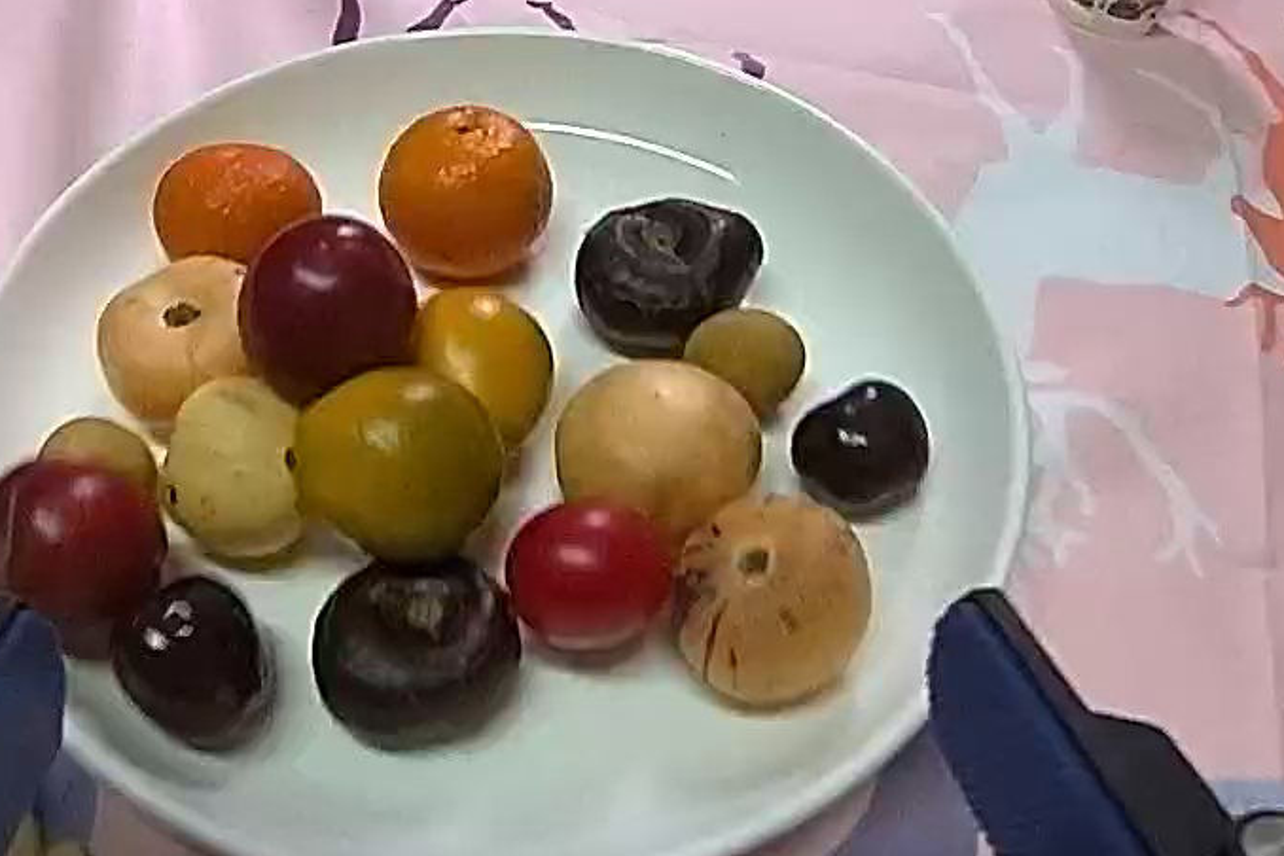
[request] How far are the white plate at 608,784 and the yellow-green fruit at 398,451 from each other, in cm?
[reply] 8 cm
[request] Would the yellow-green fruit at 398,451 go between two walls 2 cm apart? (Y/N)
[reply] N
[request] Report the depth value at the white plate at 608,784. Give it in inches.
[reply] Looks like 9 in.
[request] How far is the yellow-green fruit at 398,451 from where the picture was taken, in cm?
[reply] Looks like 22 cm.
